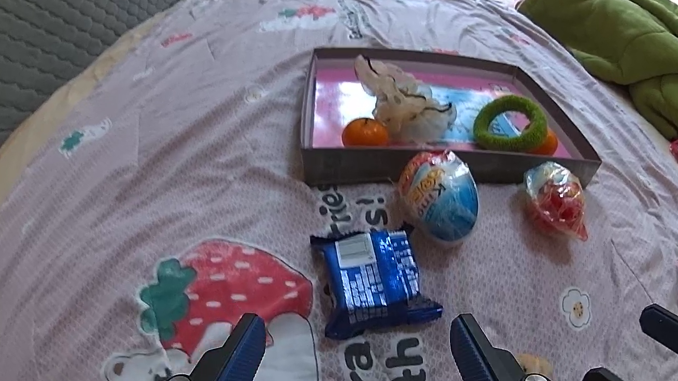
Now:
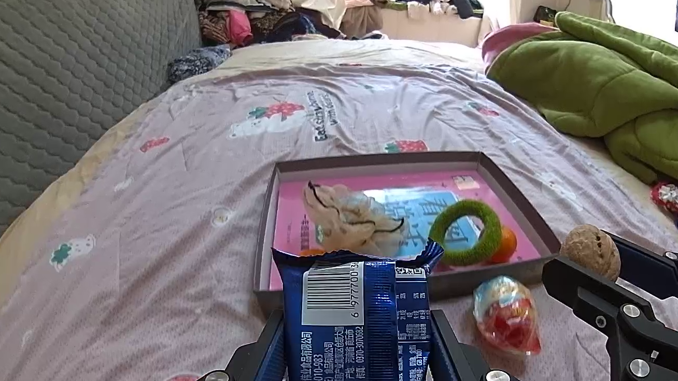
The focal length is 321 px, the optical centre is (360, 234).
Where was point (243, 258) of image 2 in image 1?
[281, 129]
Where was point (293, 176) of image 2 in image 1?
[330, 63]
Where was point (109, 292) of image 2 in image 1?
[126, 167]
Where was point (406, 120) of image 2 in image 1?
[440, 32]
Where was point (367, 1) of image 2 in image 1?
out of view
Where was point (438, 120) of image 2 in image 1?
[472, 38]
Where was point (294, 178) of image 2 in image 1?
[331, 65]
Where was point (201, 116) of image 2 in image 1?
[226, 16]
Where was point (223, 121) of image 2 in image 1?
[251, 19]
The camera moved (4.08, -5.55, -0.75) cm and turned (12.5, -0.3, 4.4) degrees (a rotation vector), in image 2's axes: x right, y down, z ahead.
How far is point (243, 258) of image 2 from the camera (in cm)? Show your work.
In image 1: (281, 129)
Lens distortion: too large to triangulate
Depth ~ 31.8 cm
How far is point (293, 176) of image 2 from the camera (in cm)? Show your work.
In image 1: (330, 63)
Lens distortion: too large to triangulate
Depth ~ 42.5 cm
